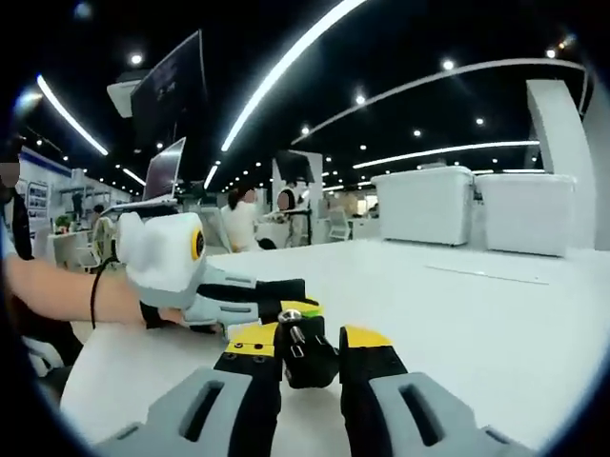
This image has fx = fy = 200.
which farther the spot at pixel (480, 272) or the desktop @ (477, 314): The spot at pixel (480, 272).
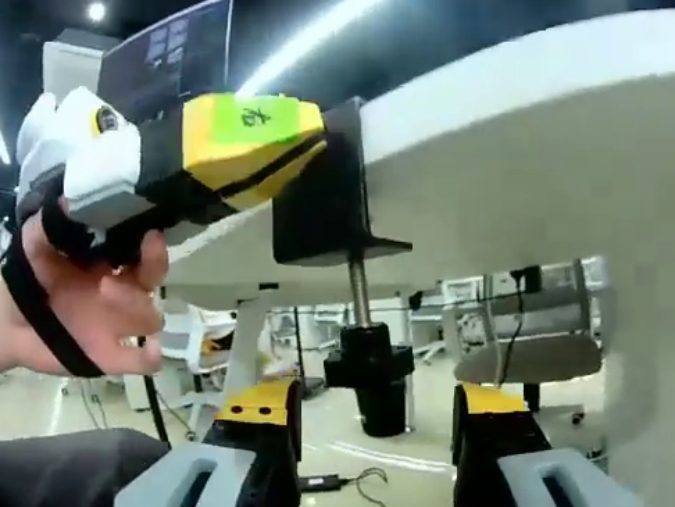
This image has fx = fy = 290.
which farther the black fixture @ (327, 193) or the white desk @ (590, 117): The black fixture.
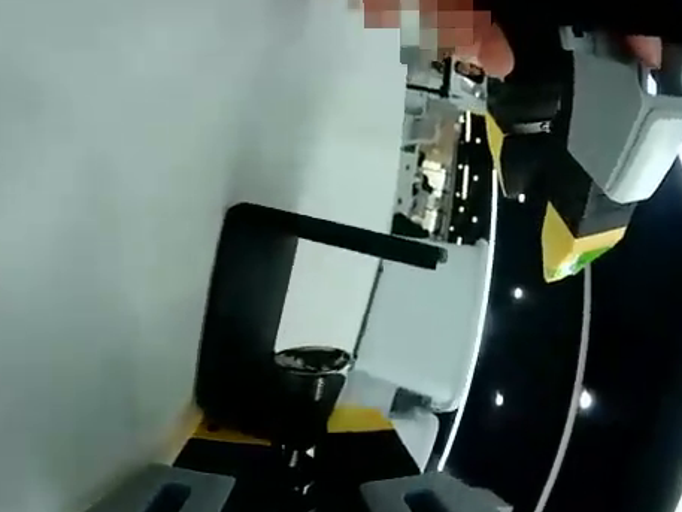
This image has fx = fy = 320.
which farther the white desktop @ (64, 212) or the black C-shaped clamp @ (248, 317): The black C-shaped clamp.
